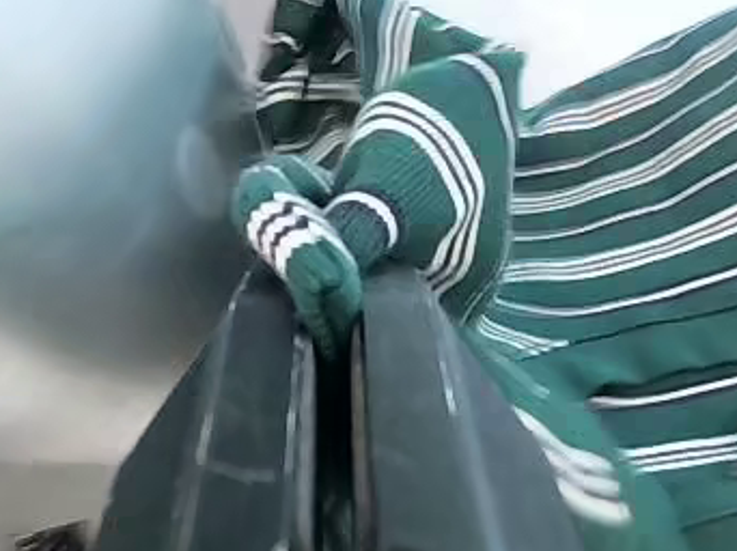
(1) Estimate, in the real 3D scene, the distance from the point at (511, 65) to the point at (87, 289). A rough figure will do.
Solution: 8 centimeters
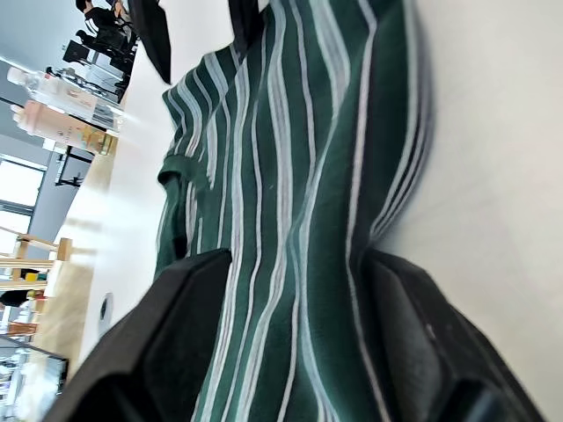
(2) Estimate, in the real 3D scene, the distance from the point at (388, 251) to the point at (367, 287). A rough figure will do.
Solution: 3 centimeters
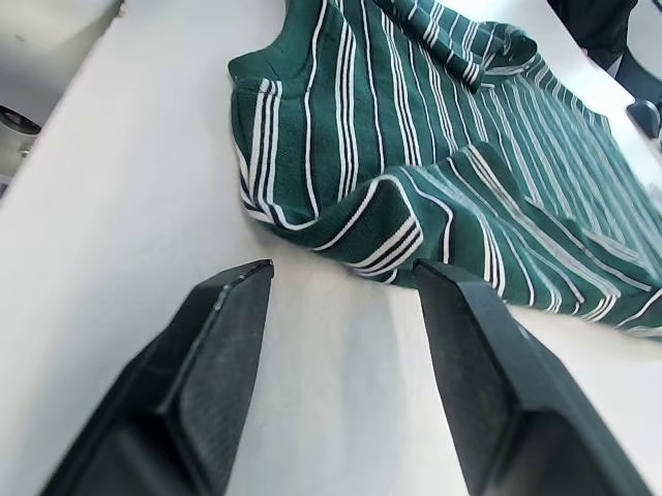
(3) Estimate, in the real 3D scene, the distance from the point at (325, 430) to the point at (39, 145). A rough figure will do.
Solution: 13 centimeters
